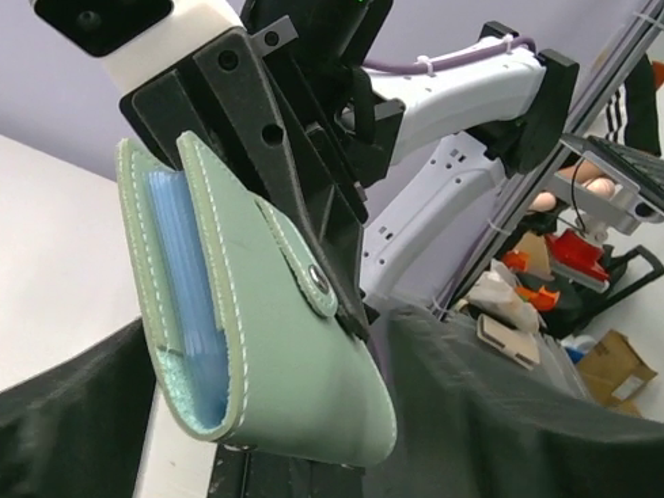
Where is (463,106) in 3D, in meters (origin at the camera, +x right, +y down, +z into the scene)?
(0.104, -0.113, 0.427)

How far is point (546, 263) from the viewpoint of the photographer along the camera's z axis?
1095 mm

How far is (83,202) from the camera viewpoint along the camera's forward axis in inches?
28.02

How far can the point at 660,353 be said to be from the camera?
8.016 ft

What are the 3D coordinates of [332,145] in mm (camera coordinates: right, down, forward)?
(0, -45, 234)

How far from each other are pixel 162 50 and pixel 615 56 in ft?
2.290

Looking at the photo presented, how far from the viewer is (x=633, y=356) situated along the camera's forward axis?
2465mm

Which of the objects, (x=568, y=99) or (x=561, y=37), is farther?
(x=561, y=37)

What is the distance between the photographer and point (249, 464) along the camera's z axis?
50.5 cm

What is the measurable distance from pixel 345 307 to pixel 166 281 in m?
0.078

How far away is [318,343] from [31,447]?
88 millimetres

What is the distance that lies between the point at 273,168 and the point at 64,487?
14.0 centimetres

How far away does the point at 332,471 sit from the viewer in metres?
0.540

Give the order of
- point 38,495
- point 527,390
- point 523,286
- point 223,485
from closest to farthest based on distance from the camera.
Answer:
point 38,495 → point 527,390 → point 223,485 → point 523,286

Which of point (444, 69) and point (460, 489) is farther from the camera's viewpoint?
point (444, 69)

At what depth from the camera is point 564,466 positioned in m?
0.046

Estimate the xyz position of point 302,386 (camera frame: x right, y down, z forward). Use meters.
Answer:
(-0.007, 0.033, 0.126)

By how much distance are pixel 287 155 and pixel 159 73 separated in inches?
2.53

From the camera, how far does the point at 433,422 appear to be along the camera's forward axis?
82mm

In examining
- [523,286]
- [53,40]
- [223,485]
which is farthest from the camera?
[523,286]

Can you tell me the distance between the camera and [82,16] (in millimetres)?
194

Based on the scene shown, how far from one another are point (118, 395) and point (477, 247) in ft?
2.684

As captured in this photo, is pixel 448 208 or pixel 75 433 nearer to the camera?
pixel 75 433
